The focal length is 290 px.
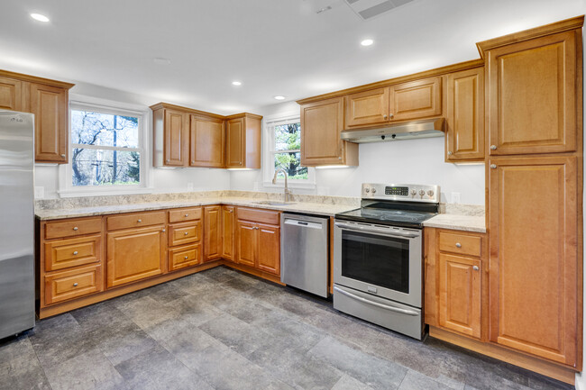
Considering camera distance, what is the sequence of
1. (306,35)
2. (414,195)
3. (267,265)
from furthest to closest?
1. (267,265)
2. (414,195)
3. (306,35)

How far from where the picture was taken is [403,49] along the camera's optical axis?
2.38m

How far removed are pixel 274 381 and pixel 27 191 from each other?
2.42 metres

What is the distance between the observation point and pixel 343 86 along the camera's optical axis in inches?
132

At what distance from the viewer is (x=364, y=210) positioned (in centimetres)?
313

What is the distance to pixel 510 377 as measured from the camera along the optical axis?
189 cm

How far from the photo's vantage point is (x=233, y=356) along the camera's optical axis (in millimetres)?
2107

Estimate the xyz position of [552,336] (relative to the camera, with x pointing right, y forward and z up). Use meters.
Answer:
(1.68, 1.86, -0.92)

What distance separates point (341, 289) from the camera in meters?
2.77

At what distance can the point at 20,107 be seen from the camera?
2.71 m

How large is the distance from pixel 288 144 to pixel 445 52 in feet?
7.72

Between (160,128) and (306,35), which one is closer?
(306,35)

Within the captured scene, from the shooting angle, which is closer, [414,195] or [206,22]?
[206,22]

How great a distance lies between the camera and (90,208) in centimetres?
320

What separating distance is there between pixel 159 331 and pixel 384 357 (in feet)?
6.02

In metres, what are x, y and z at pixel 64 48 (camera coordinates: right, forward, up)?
(-1.95, 2.45, 1.25)

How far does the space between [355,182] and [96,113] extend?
10.9 ft

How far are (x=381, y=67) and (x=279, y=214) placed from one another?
187 cm

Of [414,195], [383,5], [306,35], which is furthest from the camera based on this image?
[414,195]

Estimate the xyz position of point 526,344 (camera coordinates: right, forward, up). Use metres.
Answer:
(1.58, 1.95, -1.01)

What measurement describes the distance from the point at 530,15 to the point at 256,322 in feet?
10.1

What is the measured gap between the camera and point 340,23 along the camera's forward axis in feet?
6.68
